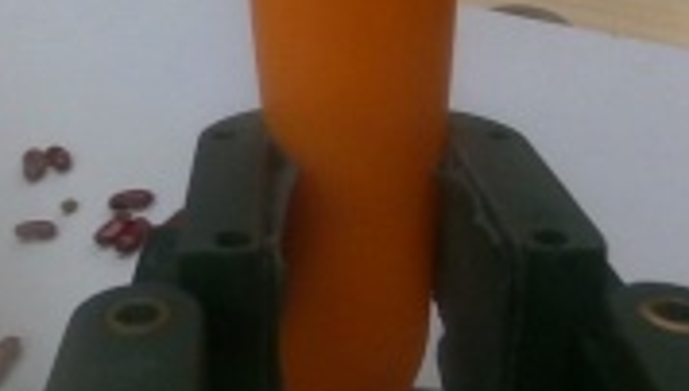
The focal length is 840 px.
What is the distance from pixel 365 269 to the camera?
0.09 metres

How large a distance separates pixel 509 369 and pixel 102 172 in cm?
25.7

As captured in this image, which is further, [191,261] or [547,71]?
[547,71]

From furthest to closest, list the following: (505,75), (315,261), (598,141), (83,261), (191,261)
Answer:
(505,75)
(598,141)
(83,261)
(315,261)
(191,261)

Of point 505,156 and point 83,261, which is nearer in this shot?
point 505,156

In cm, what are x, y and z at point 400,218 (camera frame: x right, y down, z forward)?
(0.6, 0.2, 9.1)

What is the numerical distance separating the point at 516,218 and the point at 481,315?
0.01 meters

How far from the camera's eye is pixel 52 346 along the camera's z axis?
0.823 ft

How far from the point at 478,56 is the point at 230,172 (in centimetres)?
28.3

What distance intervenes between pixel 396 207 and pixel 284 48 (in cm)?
2.1

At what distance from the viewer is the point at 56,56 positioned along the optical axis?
0.37 meters

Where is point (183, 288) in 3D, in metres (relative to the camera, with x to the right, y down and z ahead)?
(-0.014, 0.008, 0.071)

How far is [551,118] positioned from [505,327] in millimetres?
256

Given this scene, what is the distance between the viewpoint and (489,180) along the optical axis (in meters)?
0.09

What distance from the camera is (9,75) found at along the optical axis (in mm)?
362

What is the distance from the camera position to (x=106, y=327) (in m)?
0.07

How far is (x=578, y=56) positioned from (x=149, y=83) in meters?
0.18

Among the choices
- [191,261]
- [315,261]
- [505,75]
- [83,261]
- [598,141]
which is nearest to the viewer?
[191,261]

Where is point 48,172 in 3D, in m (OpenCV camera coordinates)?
(-0.112, -0.009, 0.311)

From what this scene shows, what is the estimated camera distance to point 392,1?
0.08 metres

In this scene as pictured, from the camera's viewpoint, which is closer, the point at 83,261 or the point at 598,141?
the point at 83,261

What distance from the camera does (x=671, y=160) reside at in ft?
0.98

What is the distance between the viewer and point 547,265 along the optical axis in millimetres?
73
